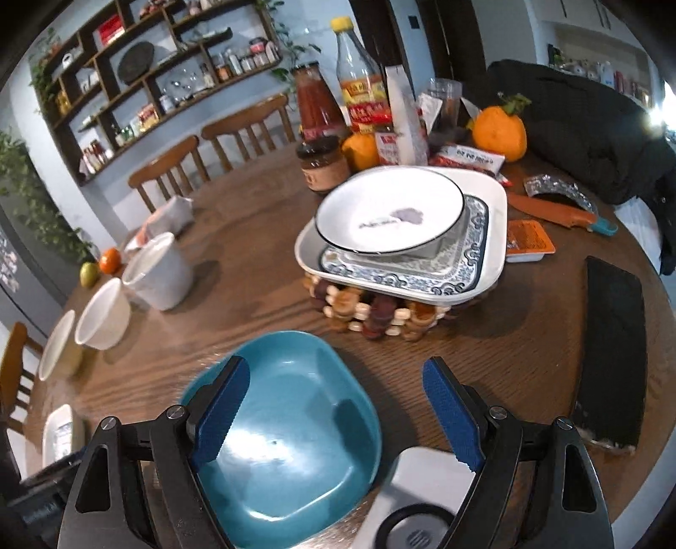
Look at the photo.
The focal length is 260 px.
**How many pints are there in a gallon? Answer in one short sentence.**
There are eight pints in a gallon.

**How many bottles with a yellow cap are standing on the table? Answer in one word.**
One

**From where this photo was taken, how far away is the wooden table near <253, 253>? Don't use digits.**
twenty-nine centimetres

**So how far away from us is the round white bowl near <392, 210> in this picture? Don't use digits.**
twenty-one centimetres

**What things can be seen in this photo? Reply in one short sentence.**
There is a wooden table with a teal plate, white bowls, a tray, sauce bottles and jars, with chairs and wall shelves behind.

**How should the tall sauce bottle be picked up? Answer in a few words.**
Grip its body firmly and keep it upright.

